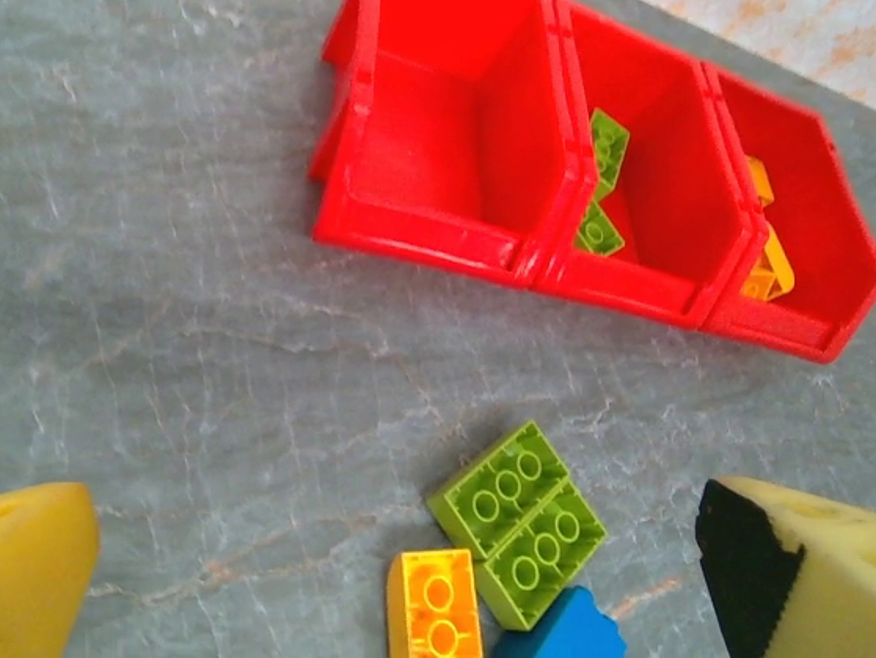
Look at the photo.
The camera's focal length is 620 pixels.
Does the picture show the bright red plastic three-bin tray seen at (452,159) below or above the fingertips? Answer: Above.
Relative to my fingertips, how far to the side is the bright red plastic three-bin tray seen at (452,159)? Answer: 36 millimeters to the right.
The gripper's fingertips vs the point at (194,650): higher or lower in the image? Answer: Higher.
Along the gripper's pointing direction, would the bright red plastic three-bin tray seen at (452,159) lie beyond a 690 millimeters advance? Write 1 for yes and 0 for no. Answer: 0
